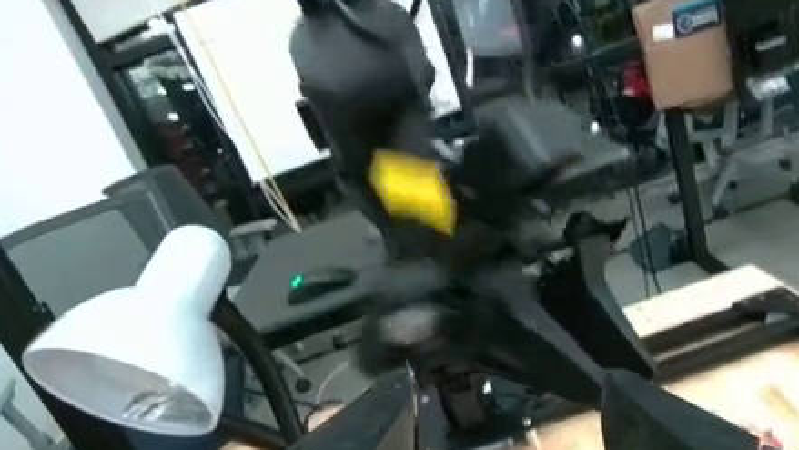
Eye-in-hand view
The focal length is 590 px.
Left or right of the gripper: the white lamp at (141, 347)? left
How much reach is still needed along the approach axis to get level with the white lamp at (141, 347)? roughly 0.237 m
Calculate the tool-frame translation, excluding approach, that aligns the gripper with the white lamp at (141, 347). 0.212 m left; 0.106 m down
